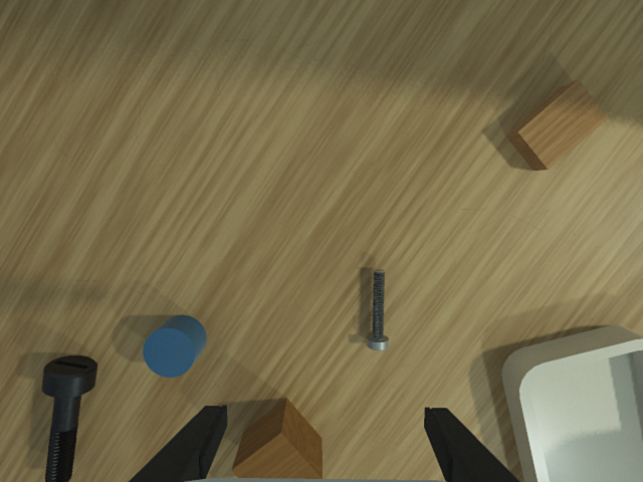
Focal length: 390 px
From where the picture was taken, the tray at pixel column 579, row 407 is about 27.6 cm away.
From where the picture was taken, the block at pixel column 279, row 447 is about 23.9 cm away.
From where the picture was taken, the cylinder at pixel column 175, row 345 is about 24.6 cm away.
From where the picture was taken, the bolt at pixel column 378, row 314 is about 25.9 cm away.
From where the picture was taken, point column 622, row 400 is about 27.6 cm away.
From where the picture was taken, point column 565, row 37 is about 24.6 cm away.
